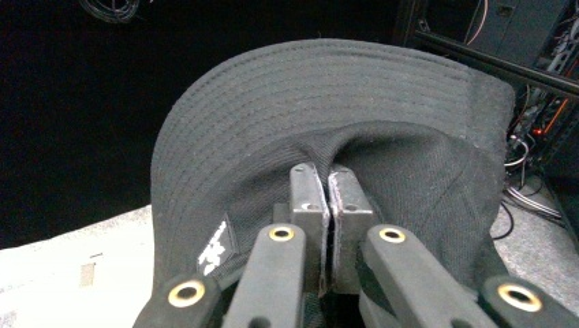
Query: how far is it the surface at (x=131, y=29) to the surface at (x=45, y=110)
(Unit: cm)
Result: 34.6
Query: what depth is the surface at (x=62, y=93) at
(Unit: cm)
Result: 85.9
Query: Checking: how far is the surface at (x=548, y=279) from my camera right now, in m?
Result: 1.141
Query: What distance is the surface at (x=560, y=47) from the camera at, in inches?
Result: 51.3
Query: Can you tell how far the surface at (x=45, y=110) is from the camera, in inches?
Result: 33.9
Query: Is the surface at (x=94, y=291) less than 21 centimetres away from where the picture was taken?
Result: no
